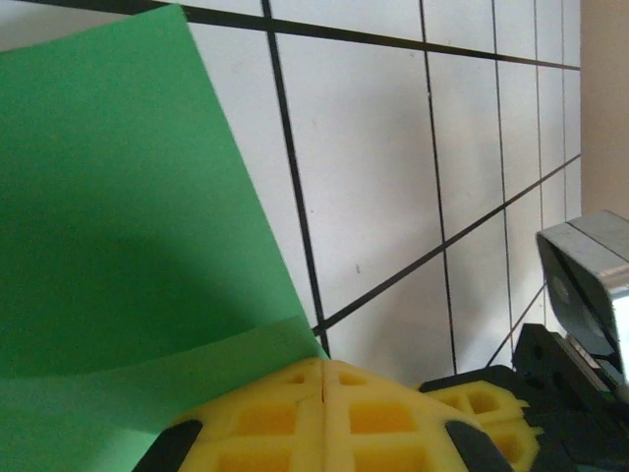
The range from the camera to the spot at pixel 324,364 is nine centimetres.
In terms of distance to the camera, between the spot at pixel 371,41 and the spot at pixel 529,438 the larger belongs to the spot at pixel 371,41.
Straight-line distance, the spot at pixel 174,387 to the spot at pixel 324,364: four centimetres.
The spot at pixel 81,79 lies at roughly eight centimetres from the camera.
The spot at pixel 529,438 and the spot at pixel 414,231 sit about nine centimetres from each other.
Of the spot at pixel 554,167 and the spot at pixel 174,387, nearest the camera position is the spot at pixel 174,387.
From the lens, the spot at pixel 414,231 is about eighteen centimetres away.
